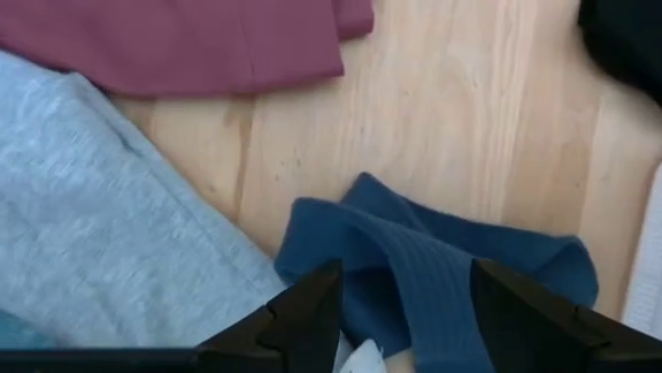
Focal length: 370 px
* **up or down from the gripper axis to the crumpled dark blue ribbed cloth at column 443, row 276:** down
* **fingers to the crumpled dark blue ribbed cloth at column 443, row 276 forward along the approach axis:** 4.1 centimetres
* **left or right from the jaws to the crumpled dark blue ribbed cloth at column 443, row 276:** right
